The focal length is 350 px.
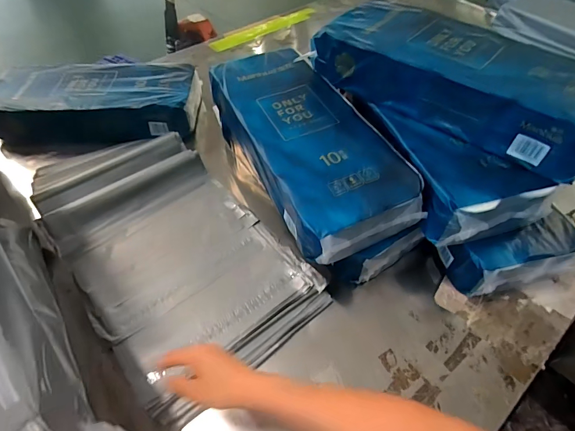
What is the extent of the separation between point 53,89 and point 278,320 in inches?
33.28

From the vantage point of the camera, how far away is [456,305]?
675 mm

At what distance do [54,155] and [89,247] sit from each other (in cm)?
37.0

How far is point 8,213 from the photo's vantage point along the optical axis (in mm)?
872

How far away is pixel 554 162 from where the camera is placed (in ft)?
1.837

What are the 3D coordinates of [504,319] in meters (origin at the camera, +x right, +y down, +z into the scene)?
(0.405, 0.195, 0.657)

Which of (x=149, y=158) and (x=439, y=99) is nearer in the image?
(x=439, y=99)

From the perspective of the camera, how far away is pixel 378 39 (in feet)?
2.222

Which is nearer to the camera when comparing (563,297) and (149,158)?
(563,297)

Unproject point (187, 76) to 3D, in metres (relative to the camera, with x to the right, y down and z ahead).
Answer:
(-0.278, -0.387, 0.966)

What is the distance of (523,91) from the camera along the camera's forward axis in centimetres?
57.6

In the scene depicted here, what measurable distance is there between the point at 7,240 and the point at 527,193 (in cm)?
92.1

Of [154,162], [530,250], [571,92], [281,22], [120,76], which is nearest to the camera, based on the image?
[571,92]

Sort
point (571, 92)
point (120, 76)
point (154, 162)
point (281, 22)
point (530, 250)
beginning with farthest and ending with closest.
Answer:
point (281, 22) → point (120, 76) → point (154, 162) → point (530, 250) → point (571, 92)

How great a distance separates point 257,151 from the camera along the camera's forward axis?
651 mm

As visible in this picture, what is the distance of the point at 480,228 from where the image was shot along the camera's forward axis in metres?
0.586

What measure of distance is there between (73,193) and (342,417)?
2.380 ft

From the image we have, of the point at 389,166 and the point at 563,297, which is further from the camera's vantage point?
the point at 563,297

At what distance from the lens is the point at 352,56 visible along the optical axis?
2.281 feet

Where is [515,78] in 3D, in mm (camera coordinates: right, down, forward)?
(383, -231, 591)

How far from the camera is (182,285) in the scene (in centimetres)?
69.2

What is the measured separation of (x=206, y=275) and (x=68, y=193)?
37.3cm

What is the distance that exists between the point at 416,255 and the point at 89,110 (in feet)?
2.883
